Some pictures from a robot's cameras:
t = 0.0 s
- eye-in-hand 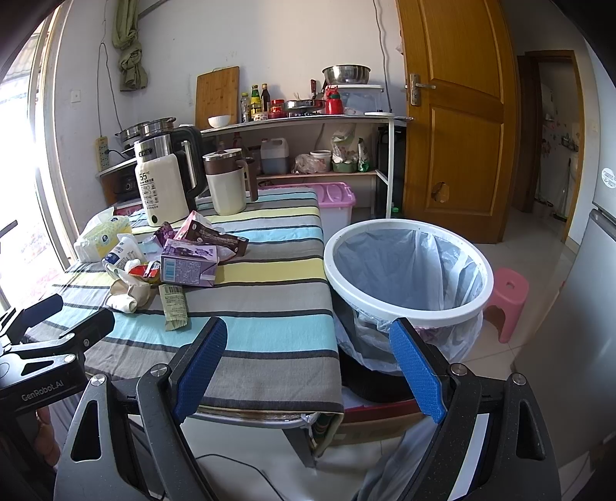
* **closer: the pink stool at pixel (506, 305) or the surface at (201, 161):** surface at (201, 161)
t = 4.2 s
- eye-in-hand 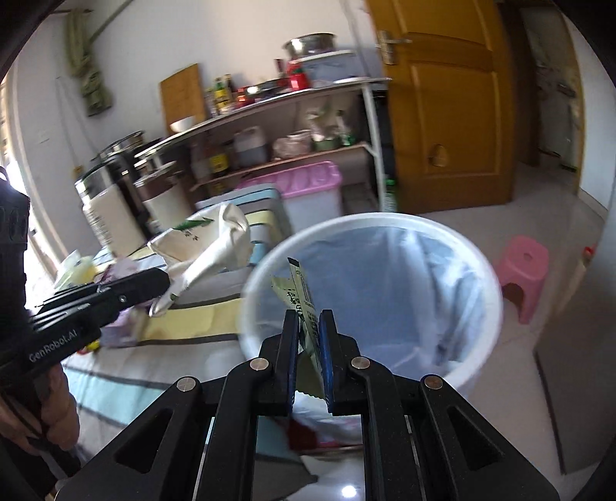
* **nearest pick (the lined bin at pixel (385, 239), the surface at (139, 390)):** surface at (139, 390)
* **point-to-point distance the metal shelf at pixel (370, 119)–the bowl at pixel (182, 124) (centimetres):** 84
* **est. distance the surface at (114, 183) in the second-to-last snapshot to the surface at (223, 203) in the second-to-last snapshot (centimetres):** 134
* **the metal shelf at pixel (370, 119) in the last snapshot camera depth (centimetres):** 82
